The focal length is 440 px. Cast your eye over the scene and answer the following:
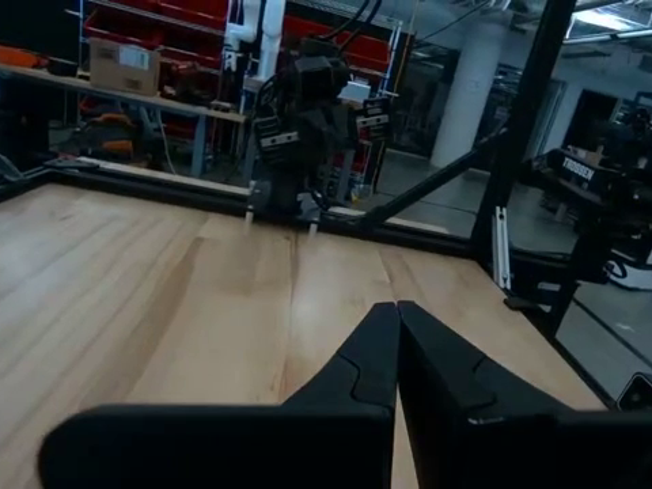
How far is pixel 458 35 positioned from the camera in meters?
4.922

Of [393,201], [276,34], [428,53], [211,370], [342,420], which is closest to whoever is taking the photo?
[342,420]

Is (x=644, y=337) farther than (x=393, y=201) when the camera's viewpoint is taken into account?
Yes

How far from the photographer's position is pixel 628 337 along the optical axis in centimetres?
278.2

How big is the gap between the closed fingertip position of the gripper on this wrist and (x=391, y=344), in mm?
29

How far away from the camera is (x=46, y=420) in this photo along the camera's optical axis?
29.7cm

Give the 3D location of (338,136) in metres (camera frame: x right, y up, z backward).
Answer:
(0.018, 0.139, -0.568)

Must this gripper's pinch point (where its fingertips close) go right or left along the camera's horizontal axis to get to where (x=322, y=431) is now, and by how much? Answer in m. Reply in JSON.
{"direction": "left", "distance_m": 0.020}

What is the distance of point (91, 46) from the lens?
2574 mm

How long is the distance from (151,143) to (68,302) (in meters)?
2.875

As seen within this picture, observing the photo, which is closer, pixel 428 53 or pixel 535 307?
pixel 535 307

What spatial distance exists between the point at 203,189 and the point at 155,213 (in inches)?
4.88

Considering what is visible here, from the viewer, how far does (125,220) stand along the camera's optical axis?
63.5cm

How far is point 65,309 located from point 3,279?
0.080m

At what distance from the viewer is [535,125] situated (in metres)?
0.711

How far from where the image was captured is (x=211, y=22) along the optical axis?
372.6 cm

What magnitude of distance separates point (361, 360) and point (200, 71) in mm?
3271

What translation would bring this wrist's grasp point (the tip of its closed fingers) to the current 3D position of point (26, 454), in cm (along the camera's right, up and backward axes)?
(-19.5, -10.4, -16.3)

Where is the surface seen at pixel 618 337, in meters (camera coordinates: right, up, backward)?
(1.871, -0.595, -2.640)

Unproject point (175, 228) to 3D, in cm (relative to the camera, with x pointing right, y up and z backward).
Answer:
(-21.2, 2.2, -64.6)

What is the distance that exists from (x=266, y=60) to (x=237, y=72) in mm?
217

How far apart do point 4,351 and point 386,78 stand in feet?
15.033

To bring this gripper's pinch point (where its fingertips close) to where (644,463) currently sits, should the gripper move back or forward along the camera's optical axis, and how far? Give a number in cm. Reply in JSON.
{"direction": "back", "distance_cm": 7.5}

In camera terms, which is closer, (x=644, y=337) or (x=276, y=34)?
(x=276, y=34)

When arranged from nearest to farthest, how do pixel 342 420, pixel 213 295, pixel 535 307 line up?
1. pixel 342 420
2. pixel 213 295
3. pixel 535 307

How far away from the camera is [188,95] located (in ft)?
9.533

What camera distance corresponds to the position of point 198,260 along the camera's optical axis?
0.564 metres
